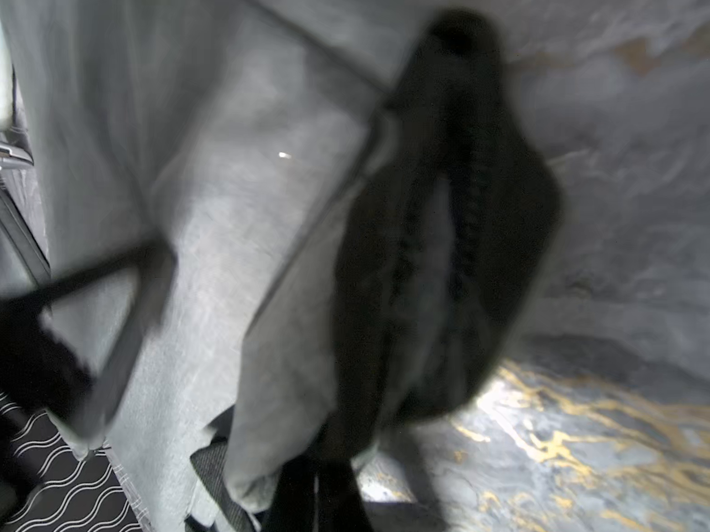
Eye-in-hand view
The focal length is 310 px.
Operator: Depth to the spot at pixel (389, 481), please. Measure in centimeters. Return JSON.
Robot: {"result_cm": 12.8}
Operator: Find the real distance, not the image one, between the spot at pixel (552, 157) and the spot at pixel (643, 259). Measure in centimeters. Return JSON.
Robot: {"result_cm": 2.7}
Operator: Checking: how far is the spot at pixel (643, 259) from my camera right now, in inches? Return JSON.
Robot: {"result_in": 2.8}
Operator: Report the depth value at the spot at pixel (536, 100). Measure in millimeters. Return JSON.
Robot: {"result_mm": 70}
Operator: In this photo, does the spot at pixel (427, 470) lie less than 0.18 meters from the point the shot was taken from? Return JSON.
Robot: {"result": true}
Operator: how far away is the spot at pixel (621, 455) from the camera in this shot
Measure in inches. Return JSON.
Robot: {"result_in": 3.3}
